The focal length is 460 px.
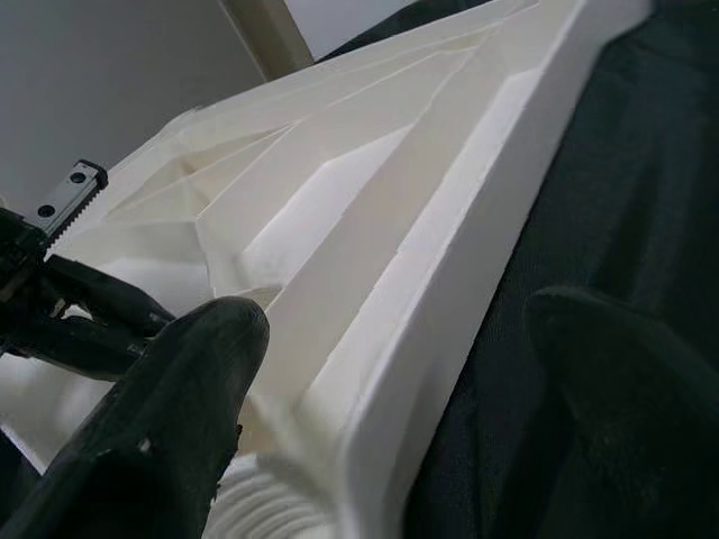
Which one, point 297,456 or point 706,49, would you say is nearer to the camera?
point 297,456

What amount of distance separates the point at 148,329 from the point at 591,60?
0.26m

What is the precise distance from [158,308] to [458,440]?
5.54 inches

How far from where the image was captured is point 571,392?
8.5 cm

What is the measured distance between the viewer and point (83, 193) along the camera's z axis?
18.6cm

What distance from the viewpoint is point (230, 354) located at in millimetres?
82

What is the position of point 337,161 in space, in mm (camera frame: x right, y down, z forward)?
(-14, -69, 304)

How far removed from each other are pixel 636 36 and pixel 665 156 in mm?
133

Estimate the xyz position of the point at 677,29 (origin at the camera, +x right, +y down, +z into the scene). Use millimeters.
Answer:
(174, -127, 246)

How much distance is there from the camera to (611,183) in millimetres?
176

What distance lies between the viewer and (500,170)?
16.5 cm

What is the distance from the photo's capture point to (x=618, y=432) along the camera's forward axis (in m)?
0.07

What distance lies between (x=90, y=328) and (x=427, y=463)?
0.14m

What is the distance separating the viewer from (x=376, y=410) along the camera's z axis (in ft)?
0.36

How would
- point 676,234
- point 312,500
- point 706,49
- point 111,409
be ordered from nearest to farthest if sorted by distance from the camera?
point 111,409 → point 312,500 → point 676,234 → point 706,49

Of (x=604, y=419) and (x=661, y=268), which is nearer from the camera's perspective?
(x=604, y=419)

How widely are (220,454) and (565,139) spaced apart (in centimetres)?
20.2

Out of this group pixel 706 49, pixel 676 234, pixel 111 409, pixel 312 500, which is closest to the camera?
pixel 111 409

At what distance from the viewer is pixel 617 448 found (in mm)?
73

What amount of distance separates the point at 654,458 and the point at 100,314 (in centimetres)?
19.9

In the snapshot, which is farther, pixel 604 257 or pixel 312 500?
pixel 604 257

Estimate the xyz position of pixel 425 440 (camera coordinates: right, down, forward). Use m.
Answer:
(0.018, 0.048, 0.123)

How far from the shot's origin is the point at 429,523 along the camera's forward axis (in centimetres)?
11.0
